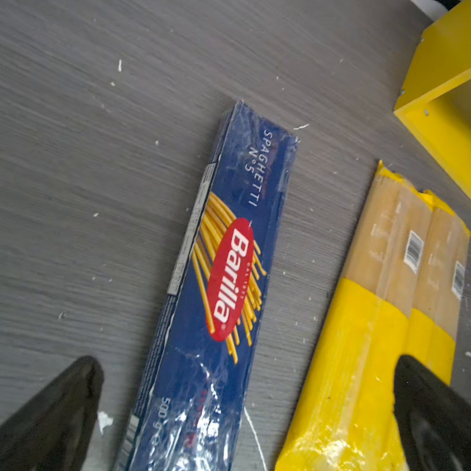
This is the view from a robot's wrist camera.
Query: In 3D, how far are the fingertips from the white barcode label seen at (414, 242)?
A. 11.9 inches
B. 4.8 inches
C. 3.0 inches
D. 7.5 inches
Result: A
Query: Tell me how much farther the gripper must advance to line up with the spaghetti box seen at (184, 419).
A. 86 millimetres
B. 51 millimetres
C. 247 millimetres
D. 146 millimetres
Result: B
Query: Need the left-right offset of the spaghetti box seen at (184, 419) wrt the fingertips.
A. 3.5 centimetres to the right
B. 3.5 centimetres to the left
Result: B
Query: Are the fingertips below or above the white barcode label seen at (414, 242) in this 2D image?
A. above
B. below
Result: B
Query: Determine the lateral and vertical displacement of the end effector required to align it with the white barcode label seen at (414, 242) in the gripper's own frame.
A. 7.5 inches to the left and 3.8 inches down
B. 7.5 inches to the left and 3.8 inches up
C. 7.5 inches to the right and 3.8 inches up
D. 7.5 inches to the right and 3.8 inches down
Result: D
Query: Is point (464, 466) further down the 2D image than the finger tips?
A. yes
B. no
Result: A
